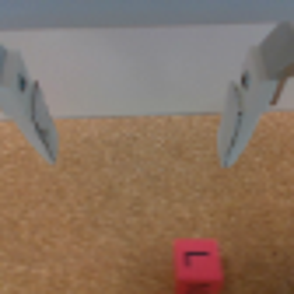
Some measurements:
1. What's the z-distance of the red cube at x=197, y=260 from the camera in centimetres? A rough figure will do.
30
